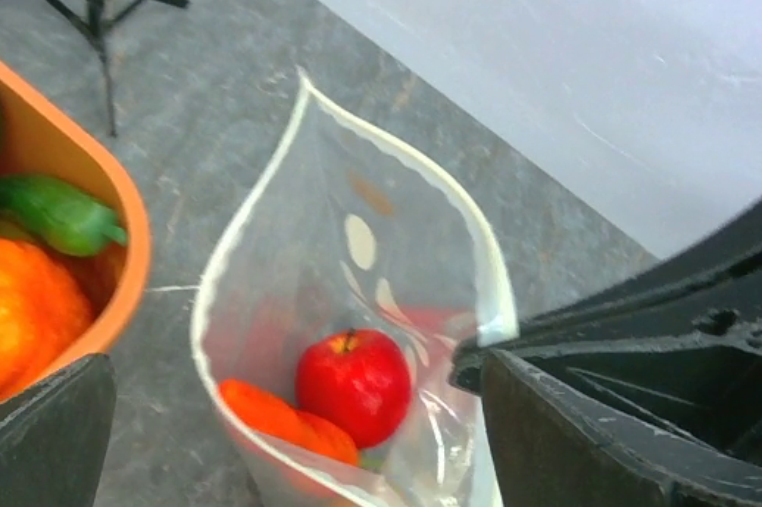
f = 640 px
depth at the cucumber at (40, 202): 11.8 inches
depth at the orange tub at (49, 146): 12.2 inches
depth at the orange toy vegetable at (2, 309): 10.5 inches
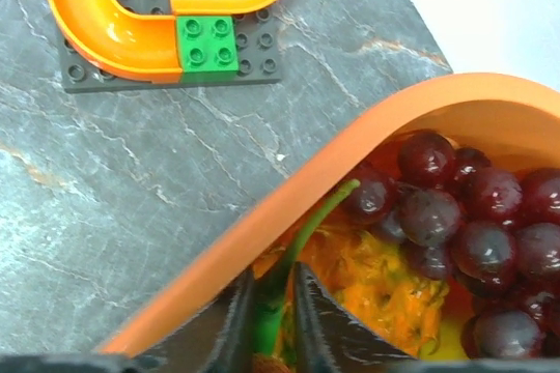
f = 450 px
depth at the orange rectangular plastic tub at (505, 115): 5.7 inches
